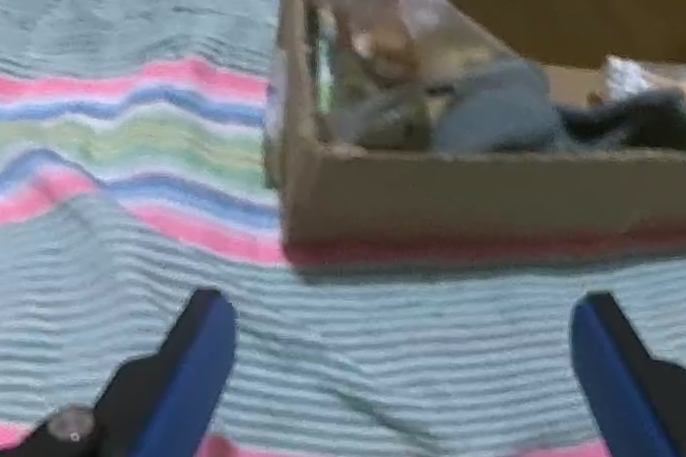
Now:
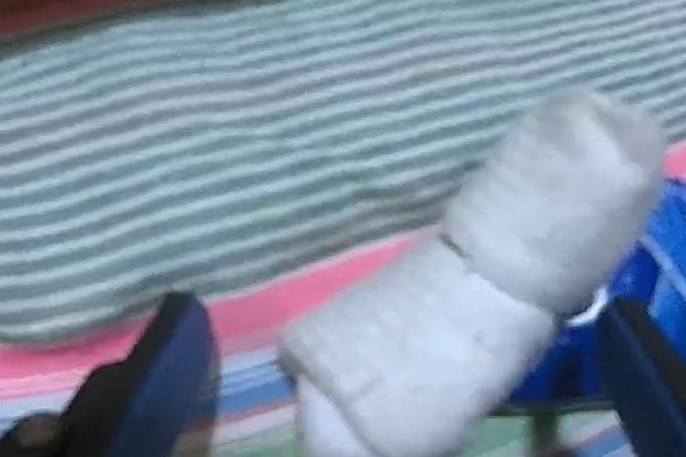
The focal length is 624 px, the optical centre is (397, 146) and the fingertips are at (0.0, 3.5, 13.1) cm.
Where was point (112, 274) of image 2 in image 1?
[513, 431]
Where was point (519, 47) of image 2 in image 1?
out of view
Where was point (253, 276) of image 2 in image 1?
[584, 440]
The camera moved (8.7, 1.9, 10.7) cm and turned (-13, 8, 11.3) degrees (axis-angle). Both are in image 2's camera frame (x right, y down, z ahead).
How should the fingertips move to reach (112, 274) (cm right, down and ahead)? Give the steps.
Match in image 1: (513, 431)
Lens distortion: too large to triangulate
Estimated depth ~ 12.1 cm
Right of the camera ~ -6.1 cm
Down from the camera ~ 2.7 cm
Offset = (right, down, depth) - fingertips = (-6.1, 2.7, 12.1) - (0.0, 3.5, 13.1) = (-6.1, -0.8, -1.0) cm
Between the fingers? no
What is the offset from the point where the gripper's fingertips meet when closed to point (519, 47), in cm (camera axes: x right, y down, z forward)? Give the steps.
Match in image 1: out of view, so can't triangulate
Estimated depth ~ 17.2 cm
Right of the camera ~ 3.5 cm
Down from the camera ~ -2.8 cm
Offset = (right, down, depth) - fingertips = (3.5, -2.8, 17.2) - (0.0, 3.5, 13.1) = (3.5, -6.3, 4.1) cm
Between the fingers? no
